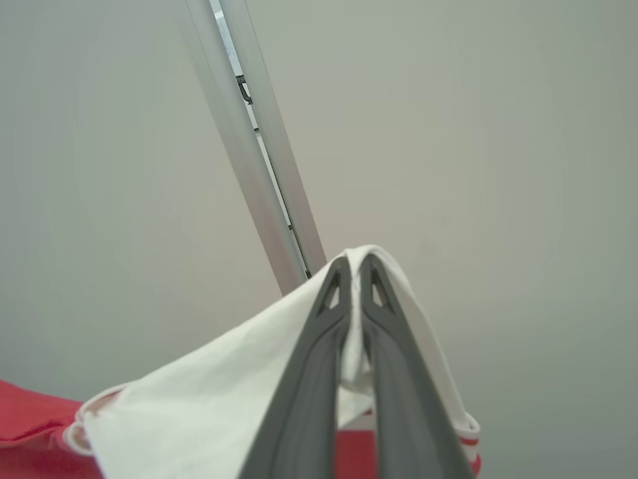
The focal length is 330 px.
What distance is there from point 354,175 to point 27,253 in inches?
22.29

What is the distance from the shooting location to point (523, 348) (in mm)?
397

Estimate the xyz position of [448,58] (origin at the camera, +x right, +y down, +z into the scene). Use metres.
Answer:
(0.127, -0.178, 0.313)

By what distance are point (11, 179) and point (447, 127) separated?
62.9 cm

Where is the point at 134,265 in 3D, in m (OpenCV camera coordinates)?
(-0.274, 0.039, 0.511)

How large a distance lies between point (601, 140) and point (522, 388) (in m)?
0.321

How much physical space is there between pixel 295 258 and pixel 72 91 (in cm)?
35.9

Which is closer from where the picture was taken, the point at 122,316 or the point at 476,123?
the point at 476,123

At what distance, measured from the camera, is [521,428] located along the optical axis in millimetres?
441

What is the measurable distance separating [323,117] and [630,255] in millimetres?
366

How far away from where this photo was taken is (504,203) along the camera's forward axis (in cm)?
34.4

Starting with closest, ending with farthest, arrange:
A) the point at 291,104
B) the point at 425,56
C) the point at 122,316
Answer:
the point at 425,56
the point at 291,104
the point at 122,316

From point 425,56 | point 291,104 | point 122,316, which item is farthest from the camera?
point 122,316

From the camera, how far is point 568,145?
1.008ft

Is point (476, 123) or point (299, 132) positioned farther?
point (299, 132)

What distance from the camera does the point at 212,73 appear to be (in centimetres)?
37.9

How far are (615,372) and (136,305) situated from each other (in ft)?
2.233

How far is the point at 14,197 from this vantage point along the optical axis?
529 millimetres

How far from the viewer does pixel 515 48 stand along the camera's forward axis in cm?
29.3

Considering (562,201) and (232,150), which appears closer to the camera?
(562,201)

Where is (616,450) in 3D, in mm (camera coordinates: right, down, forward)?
(413, 294, 410)

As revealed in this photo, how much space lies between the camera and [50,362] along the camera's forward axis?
2.189 feet

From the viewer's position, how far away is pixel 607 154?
0.299 metres
